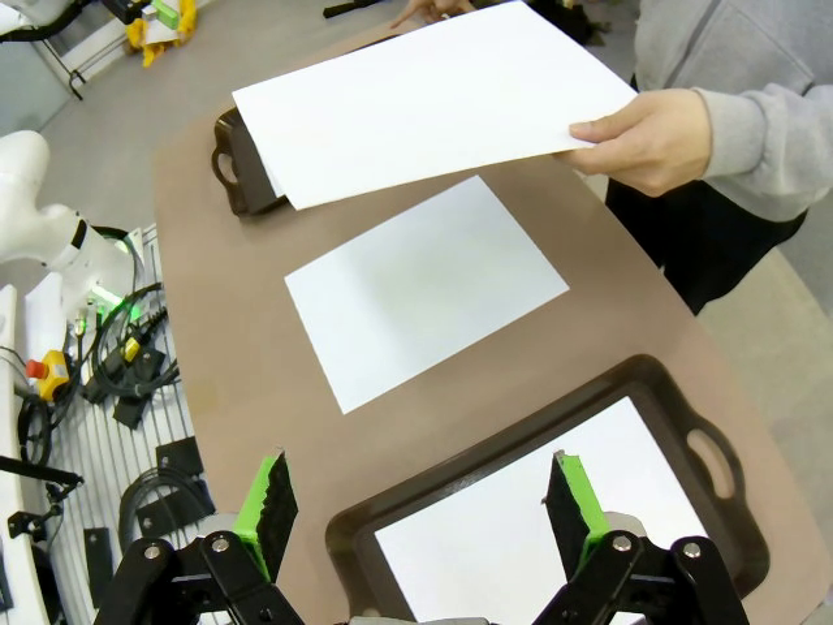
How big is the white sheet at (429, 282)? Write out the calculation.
Actual size ≈ 25.8 cm
Edges: (313, 346), (523, 232)
Apparent size = √((523 − 313)² + (346 − 232)²) = 239 px
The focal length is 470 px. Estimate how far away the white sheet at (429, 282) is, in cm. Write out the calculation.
Depth = focal length × actual size / apparent size = 470 × 25.8 / 239 = 50.7 cm
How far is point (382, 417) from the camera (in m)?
0.455
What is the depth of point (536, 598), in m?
0.352
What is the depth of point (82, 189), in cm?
211.1
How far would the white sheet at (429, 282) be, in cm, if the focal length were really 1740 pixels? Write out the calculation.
Depth = focal length × actual size / apparent size = 1740 × 25.8 / 239 = 187.8 cm
